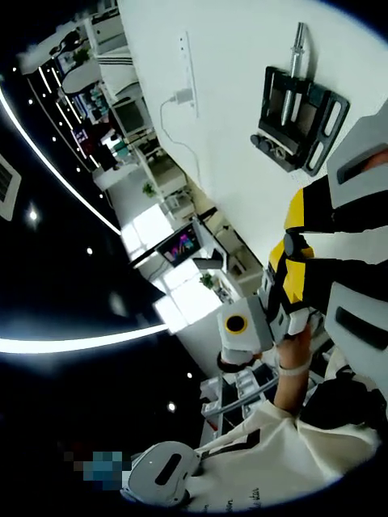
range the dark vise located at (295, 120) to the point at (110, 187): 6.6 m
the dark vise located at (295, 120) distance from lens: 0.2 m
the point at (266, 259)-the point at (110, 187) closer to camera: the point at (266, 259)
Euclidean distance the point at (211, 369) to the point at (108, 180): 6.5 m
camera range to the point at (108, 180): 4.7 m
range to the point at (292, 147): 0.2 m
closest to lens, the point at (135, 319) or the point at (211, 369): the point at (135, 319)
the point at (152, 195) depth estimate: 4.2 m
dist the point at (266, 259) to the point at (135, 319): 3.5 m
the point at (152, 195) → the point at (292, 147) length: 4.5 m
